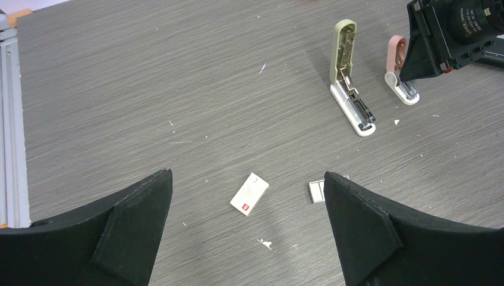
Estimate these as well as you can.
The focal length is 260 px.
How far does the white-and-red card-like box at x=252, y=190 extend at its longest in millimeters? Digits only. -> 54
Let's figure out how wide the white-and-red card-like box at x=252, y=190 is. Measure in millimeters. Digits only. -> 30
